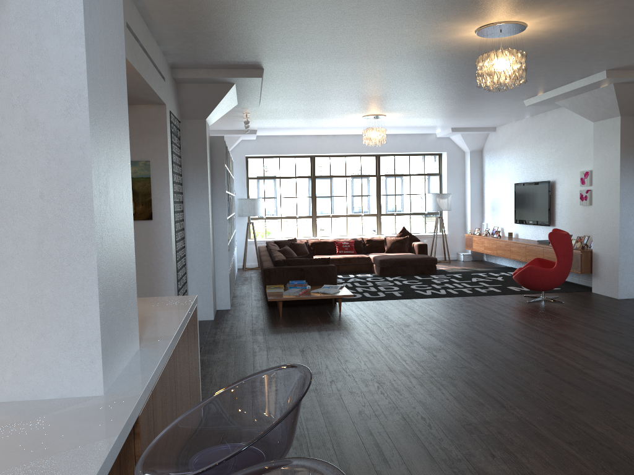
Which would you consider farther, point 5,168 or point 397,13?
point 397,13

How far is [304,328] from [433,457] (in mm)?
3377

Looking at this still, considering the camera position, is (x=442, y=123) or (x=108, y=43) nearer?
(x=108, y=43)

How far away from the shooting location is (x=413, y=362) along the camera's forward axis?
4978 mm

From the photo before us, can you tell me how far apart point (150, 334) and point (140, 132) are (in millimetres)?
3403

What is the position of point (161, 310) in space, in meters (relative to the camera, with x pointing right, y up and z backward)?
(-0.92, -0.44, -3.26)

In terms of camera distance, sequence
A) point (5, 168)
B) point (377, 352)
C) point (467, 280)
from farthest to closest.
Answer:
point (467, 280) > point (377, 352) > point (5, 168)

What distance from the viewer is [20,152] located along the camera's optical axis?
175cm

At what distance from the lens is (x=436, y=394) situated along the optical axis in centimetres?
415

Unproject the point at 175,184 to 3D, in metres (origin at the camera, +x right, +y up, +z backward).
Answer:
(-1.55, 0.59, -6.02)

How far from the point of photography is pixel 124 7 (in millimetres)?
3764

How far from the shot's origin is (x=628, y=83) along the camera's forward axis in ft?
23.3

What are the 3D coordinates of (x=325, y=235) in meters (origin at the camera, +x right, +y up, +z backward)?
(0.21, 0.05, -13.09)

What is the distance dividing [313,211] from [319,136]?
1729 mm

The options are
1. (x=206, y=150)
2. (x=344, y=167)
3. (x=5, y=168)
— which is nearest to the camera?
(x=5, y=168)

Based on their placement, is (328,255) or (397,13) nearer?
(397,13)

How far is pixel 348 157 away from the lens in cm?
1304

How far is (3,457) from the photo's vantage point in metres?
1.39

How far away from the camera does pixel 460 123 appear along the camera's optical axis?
11.2 metres

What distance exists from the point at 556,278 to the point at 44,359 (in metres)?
7.04

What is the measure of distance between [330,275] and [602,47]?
4.34 metres

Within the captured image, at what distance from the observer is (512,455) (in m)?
3.15

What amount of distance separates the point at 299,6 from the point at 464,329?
3.85m
